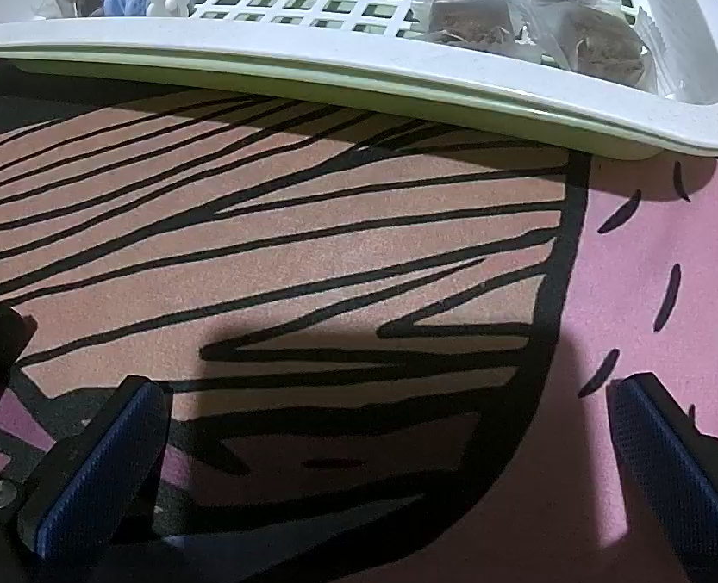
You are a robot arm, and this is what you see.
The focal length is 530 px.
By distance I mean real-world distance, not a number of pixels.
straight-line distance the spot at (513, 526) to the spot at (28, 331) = 134 millimeters
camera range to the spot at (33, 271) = 141 millimeters
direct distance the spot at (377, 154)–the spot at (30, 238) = 115 millimeters
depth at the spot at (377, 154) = 155 millimeters
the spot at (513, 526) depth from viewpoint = 101 millimeters
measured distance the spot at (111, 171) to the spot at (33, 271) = 43 millimeters
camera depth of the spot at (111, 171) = 159 millimeters
